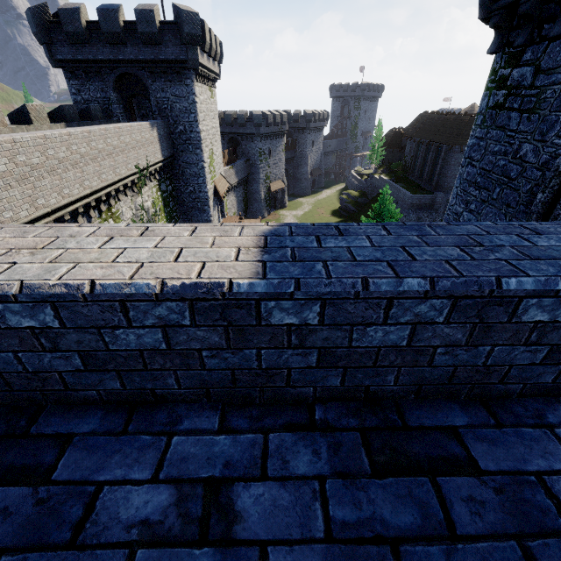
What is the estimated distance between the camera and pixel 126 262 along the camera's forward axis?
5.65 ft

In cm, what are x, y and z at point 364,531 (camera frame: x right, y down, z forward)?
(43, 128, 142)

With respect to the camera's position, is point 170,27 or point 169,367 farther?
point 170,27

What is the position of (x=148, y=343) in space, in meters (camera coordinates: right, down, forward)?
(-0.81, 0.38, 1.72)

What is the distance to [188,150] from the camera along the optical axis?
24.3 m

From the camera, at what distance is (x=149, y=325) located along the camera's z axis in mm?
1649

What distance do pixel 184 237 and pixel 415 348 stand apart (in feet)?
5.73

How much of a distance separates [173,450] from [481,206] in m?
9.69

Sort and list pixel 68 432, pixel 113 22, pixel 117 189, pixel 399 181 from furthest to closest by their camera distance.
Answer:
pixel 399 181, pixel 113 22, pixel 117 189, pixel 68 432

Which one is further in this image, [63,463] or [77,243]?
[77,243]

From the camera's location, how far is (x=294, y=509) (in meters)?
1.50

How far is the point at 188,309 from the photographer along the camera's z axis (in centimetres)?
159

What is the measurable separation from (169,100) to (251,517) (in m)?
27.5

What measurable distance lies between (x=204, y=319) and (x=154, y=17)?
2647 centimetres

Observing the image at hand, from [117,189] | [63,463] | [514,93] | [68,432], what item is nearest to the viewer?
[63,463]

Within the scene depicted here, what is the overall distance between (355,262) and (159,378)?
150cm

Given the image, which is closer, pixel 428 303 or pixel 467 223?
pixel 428 303

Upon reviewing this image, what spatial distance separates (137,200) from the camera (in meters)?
18.8

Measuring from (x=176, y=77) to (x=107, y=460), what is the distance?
26951 mm

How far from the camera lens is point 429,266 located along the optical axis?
1689 millimetres

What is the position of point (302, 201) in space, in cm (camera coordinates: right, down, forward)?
(505, -1791, 6331)

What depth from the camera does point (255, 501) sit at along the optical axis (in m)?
1.53

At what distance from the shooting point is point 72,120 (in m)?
18.0
